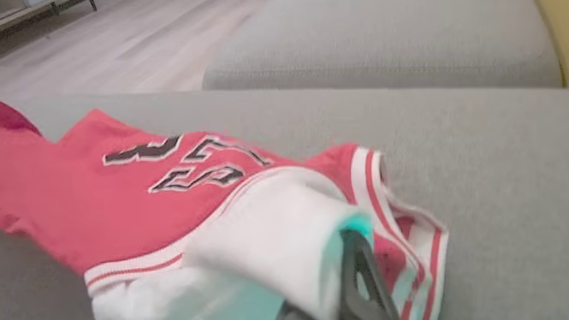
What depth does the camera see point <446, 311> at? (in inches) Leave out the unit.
8.2
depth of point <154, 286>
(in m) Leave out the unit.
0.143
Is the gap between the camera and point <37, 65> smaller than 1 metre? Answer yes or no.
no
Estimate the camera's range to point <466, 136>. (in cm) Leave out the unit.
33.6
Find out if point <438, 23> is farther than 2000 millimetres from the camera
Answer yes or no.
no
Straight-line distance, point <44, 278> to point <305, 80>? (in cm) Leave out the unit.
45.7
